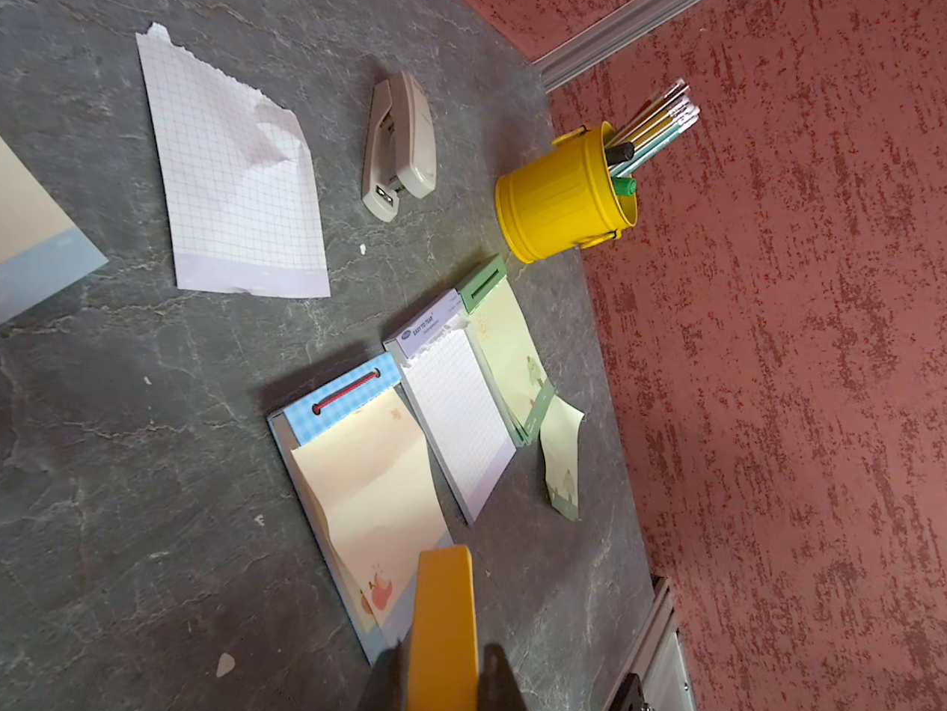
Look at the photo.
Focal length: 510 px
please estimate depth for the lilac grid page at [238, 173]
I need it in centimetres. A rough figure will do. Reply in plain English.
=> The lilac grid page at [238, 173] appears at a camera distance of 27 centimetres.
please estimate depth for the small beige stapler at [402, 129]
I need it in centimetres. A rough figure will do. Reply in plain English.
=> The small beige stapler at [402, 129] appears at a camera distance of 35 centimetres.
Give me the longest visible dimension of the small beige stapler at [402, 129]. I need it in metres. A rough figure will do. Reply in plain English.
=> From one end to the other, the small beige stapler at [402, 129] is roughly 0.09 metres.
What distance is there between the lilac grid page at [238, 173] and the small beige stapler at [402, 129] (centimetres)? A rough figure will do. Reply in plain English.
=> Measured point to point, the lilac grid page at [238, 173] and the small beige stapler at [402, 129] are 13 centimetres apart.
